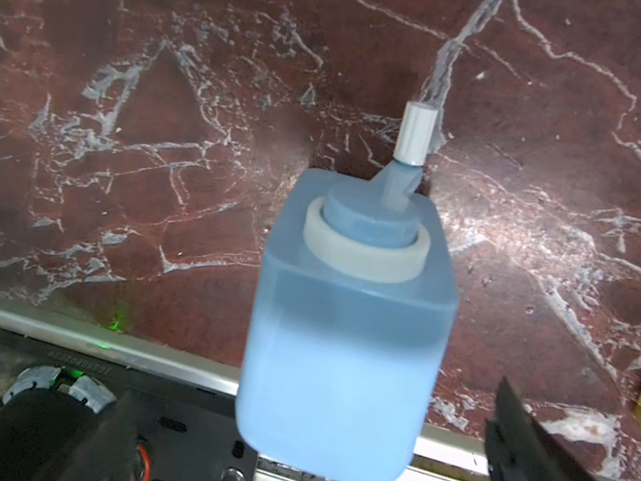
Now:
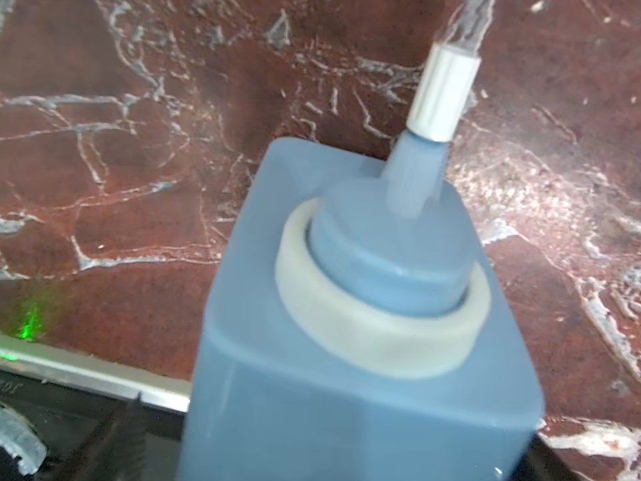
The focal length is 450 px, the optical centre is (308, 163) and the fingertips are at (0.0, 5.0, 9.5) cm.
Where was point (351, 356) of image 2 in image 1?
[348, 270]
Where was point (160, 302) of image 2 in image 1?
[220, 299]
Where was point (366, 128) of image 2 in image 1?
[369, 161]
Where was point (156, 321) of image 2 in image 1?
[217, 315]
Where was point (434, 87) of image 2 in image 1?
[408, 129]
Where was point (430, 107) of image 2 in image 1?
[406, 142]
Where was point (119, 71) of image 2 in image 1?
[201, 125]
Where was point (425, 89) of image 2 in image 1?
[403, 130]
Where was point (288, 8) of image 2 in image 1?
[313, 81]
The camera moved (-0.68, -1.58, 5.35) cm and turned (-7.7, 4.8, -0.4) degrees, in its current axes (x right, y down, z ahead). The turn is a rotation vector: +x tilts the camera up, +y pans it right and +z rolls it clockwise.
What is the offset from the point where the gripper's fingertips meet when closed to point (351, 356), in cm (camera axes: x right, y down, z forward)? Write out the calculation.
Same point in image 1: (348, 270)
Lens distortion: small
With the camera's turn undone = (348, 270) rotated by (7.7, -4.8, 0.4) degrees = (309, 208)
Shift in y = 208 - 356 = -148 px
Pixels from centre = 208 - 163 = 45 px
Depth = (focal length * move down - pixels from centre * move ahead) / shift = (450 * (-1.58) - 45 * 5.35) / (-148) = (-711 - 240.75) / (-148) = -951.75 / (-148) = 6.4 cm
Right of the camera ≈ 0.6 cm
Down from the camera ≈ 2.6 cm
Offset = (right, down, depth) - fingertips = (0.6, 2.6, 6.4) - (0.0, 5.0, 9.5) = (0.6, -2.4, -3.1) cm
Between the fingers? no
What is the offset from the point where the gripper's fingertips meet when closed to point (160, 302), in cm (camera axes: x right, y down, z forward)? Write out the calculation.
Same point in image 1: (220, 299)
Lens distortion: small
With the camera's turn undone = (220, 299) rotated by (7.7, -4.8, 0.4) degrees = (183, 236)
Shift in y = 236 - 302 = -66 px
Pixels from centre = 236 - 163 = 73 px
Depth = (focal length * move down - pixels from centre * move ahead) / shift = (450 * (-1.58) - 73 * 5.35) / (-66) = (-711 - 390.55) / (-66) = -1101.55 / (-66) = 16.7 cm
Right of the camera ≈ -5.5 cm
Down from the camera ≈ 4.8 cm
Offset = (right, down, depth) - fingertips = (-5.5, 4.8, 16.7) - (0.0, 5.0, 9.5) = (-5.5, -0.2, 7.2) cm
Between the fingers? no
